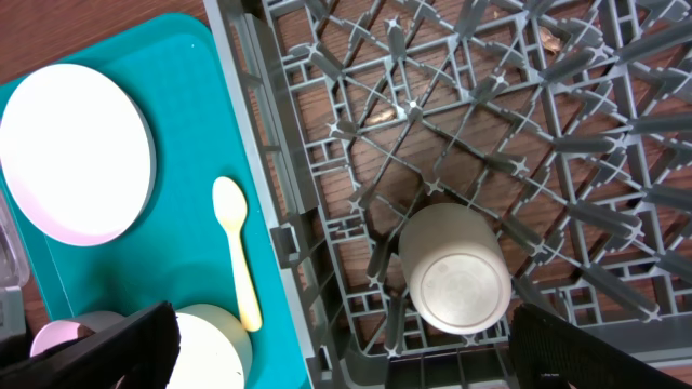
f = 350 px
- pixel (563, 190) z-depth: 0.282 m
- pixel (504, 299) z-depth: 0.195 m
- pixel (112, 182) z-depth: 0.373 m
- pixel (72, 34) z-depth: 0.367 m
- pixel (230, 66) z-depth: 0.228 m
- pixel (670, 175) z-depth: 0.268 m
